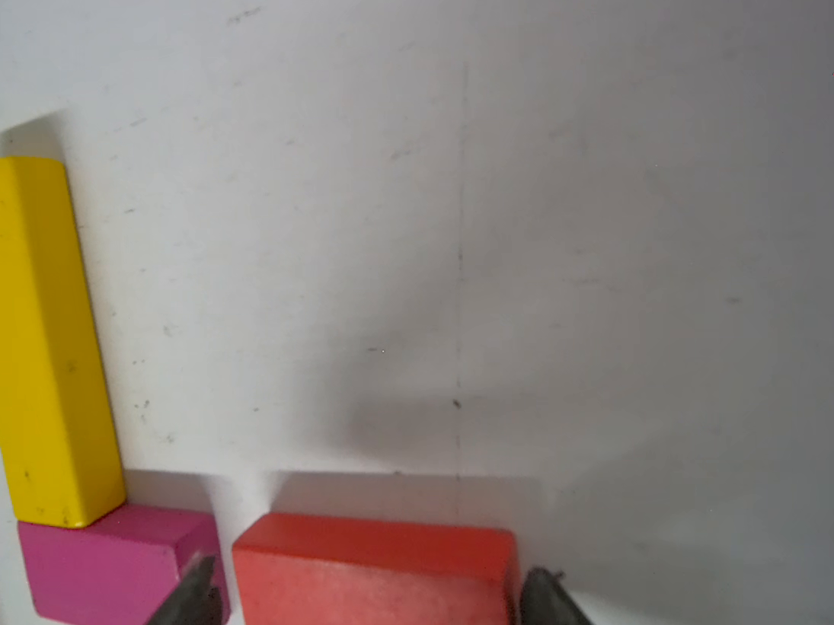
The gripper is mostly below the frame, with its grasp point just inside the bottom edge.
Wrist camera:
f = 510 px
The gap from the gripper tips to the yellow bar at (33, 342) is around 102 mm.
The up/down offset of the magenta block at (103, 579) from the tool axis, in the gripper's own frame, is 33 mm down.
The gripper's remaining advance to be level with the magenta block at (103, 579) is 29 mm.
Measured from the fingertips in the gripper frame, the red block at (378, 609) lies 0 mm left, 6 mm down and 3 mm forward.
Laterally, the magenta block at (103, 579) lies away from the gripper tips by 71 mm left.
